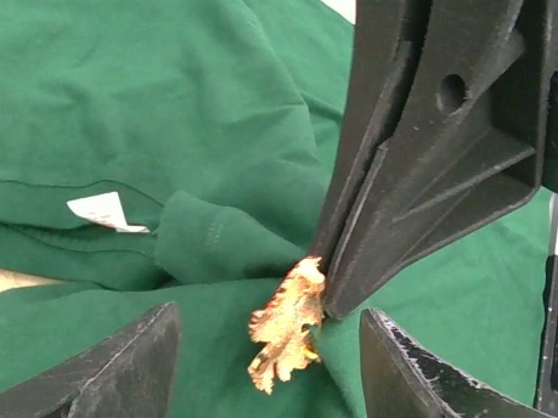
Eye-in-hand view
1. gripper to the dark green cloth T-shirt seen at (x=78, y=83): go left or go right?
left
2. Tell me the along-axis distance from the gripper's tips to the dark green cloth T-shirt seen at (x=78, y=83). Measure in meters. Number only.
0.170
